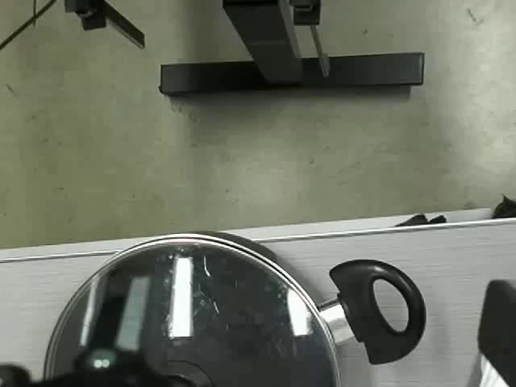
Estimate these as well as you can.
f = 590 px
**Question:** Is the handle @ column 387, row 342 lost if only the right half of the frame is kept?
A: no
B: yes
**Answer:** A

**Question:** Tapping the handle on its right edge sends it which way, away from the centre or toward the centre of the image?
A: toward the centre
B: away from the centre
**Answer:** A

